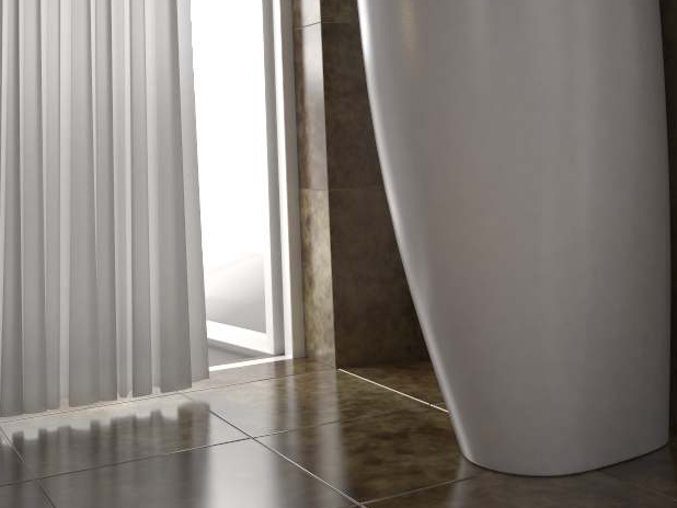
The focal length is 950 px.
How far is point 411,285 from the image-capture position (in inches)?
56.8

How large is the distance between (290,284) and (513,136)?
3.24 feet

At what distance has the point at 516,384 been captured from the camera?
1.35 metres

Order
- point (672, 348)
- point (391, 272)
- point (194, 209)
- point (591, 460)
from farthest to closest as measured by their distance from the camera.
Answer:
point (391, 272)
point (194, 209)
point (672, 348)
point (591, 460)

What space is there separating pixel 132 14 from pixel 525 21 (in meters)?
0.84

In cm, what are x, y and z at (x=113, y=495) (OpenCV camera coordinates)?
(-30, 31, 138)

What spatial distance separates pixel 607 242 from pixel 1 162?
40.8 inches

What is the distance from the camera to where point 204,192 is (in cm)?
242

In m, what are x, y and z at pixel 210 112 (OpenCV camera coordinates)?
(-0.32, -0.35, 2.37)

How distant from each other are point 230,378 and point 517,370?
2.65ft

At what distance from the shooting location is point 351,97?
2.03 m

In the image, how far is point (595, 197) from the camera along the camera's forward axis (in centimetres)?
128

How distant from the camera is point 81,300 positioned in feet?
5.68

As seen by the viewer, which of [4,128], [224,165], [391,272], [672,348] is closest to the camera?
[672,348]

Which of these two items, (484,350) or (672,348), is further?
(672,348)

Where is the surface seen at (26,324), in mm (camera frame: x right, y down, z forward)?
(-534, 117, 1693)

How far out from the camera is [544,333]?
1321 mm

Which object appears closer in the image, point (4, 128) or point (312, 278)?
point (4, 128)

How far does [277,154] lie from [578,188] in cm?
102

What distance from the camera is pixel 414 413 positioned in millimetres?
1717

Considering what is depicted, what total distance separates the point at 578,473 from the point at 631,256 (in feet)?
0.98

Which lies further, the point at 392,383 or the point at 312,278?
the point at 312,278

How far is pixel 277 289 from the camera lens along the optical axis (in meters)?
2.20
